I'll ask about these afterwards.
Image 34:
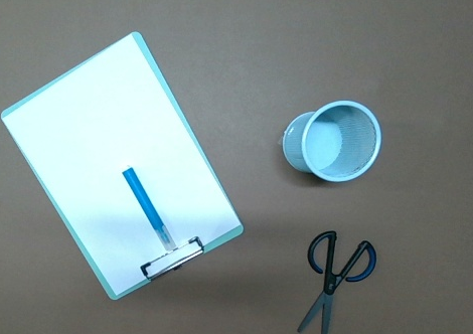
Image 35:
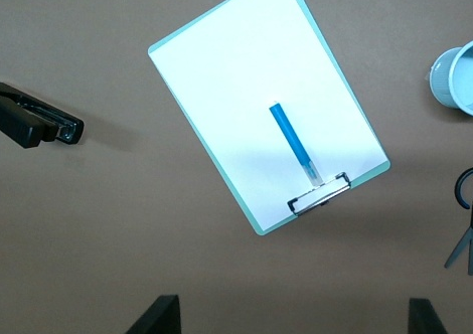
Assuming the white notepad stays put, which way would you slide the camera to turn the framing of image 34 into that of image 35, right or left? left
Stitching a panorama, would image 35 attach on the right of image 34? no
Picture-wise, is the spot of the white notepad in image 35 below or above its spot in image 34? above
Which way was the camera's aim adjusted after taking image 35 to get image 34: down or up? up
